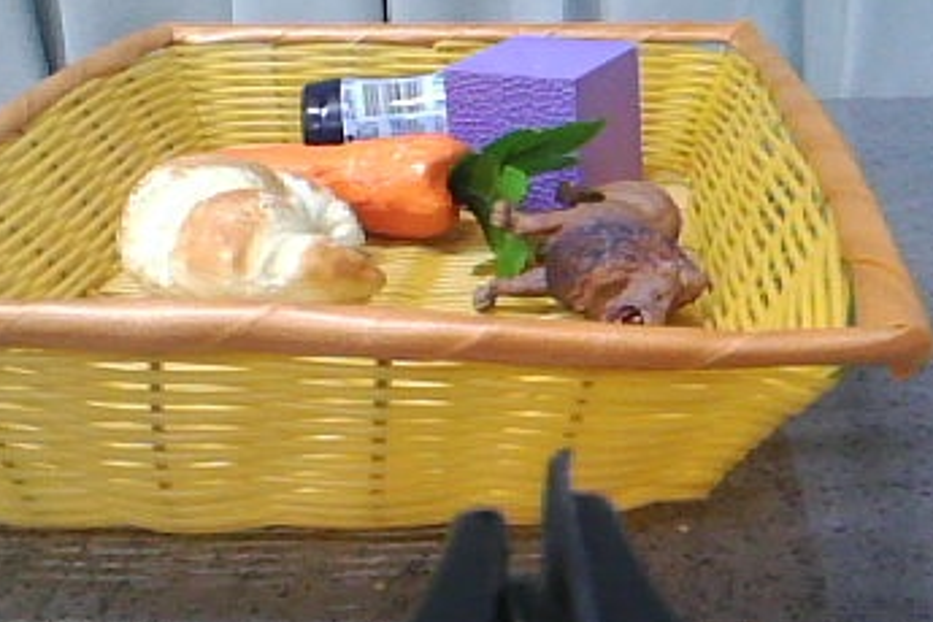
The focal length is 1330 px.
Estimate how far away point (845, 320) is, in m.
0.281
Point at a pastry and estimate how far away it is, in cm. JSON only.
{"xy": [236, 231], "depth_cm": 41.3}
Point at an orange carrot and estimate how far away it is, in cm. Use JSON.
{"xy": [377, 177], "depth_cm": 50.2}
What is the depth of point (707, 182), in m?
0.538
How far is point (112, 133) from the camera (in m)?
0.542
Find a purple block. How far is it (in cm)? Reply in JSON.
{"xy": [547, 112], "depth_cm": 50.9}
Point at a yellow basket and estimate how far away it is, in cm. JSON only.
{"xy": [279, 412], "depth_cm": 26.9}
